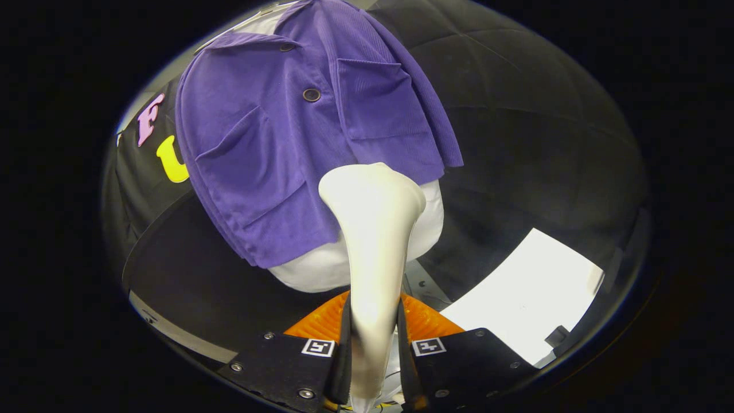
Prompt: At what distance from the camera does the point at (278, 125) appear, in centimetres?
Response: 18.0 centimetres

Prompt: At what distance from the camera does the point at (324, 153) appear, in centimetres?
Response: 19.7 centimetres

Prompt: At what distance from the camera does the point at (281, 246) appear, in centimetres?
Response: 24.2 centimetres

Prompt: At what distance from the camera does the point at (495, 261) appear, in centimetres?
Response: 68.3 centimetres

